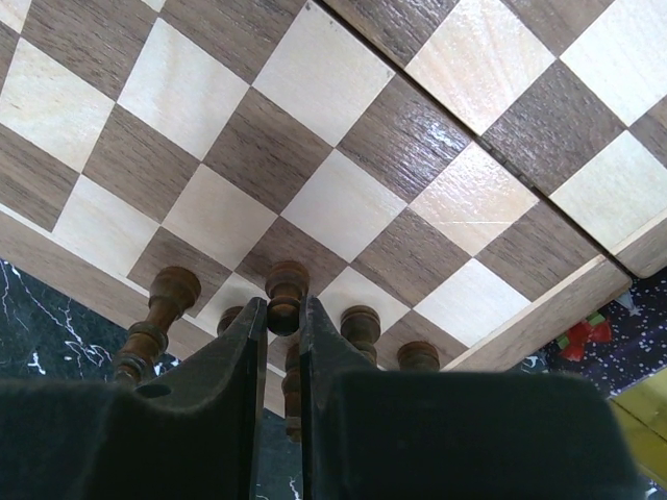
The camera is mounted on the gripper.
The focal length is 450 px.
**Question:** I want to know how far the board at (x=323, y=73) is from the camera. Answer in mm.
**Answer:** 128

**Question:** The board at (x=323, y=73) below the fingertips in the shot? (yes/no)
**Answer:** No

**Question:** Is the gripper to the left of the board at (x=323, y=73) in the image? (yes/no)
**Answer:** Yes

